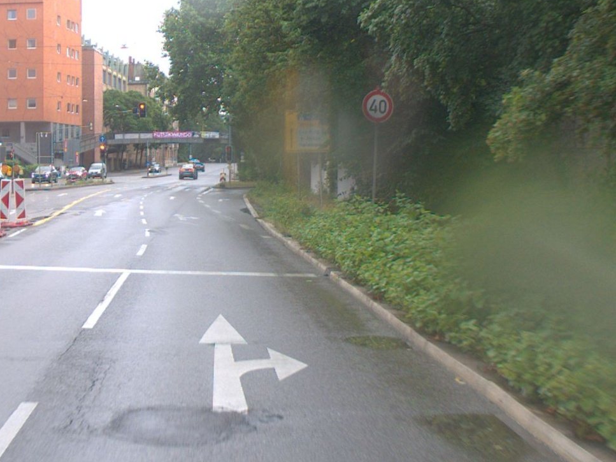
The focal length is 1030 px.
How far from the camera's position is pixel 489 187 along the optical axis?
26820mm

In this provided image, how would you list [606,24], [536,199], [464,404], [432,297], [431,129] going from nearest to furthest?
[464,404]
[432,297]
[606,24]
[431,129]
[536,199]

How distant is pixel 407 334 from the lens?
1046 cm

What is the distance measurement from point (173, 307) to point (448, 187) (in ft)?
49.1

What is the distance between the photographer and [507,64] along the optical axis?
16.5 meters

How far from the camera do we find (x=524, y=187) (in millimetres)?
26867

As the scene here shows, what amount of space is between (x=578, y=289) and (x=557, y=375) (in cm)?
212

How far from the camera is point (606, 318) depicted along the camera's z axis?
658 cm

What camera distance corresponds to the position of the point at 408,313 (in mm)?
11434

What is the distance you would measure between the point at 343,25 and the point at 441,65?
372 inches

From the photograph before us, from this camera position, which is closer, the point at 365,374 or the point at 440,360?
the point at 365,374

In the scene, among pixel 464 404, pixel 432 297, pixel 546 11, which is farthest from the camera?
pixel 546 11

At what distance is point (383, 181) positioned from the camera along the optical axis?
3330 cm

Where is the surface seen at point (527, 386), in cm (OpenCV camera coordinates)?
(148, 100, 719)

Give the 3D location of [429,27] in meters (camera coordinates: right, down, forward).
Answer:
(2.09, -3.35, 17.82)

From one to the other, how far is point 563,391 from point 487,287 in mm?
3127

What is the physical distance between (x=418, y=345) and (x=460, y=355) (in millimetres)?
1157

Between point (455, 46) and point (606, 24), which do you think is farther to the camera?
point (455, 46)

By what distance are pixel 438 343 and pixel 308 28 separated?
17.6 metres

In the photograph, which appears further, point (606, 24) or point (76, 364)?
point (606, 24)

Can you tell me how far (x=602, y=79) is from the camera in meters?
9.74

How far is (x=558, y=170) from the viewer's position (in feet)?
85.2

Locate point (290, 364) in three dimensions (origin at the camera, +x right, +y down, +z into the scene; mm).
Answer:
(-149, 1051, 8623)
